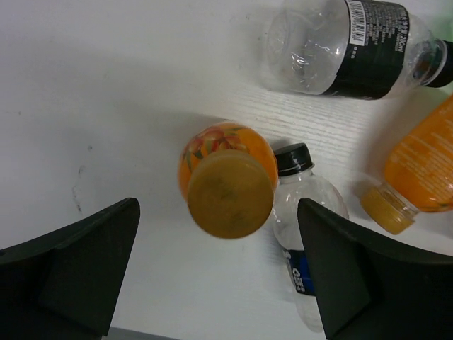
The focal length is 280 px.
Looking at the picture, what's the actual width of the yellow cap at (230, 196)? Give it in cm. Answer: 3.6 cm
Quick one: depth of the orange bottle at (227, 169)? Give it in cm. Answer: 11.4 cm
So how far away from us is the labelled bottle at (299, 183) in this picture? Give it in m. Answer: 0.201 m
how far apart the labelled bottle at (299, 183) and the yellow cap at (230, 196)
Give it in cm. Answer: 10.0 cm
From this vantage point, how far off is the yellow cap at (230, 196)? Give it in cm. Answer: 11.5 cm
